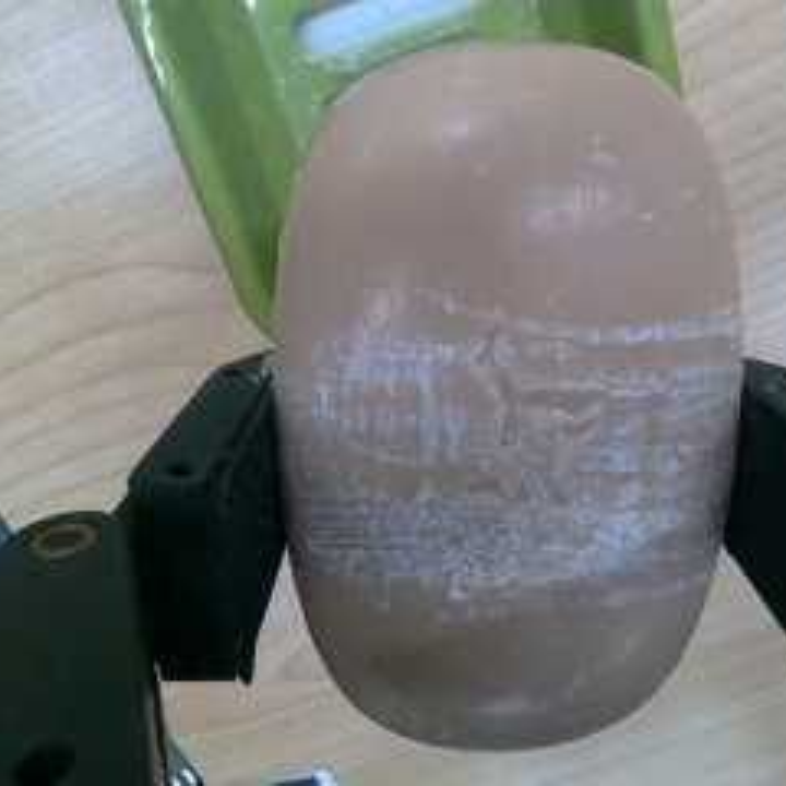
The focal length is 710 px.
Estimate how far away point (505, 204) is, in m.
0.065
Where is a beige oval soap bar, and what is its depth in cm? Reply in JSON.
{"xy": [509, 319], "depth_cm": 6.7}
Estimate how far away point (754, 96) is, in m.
0.161
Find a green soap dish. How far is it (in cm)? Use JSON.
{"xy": [253, 60], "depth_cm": 14.8}
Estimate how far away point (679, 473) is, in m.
0.074
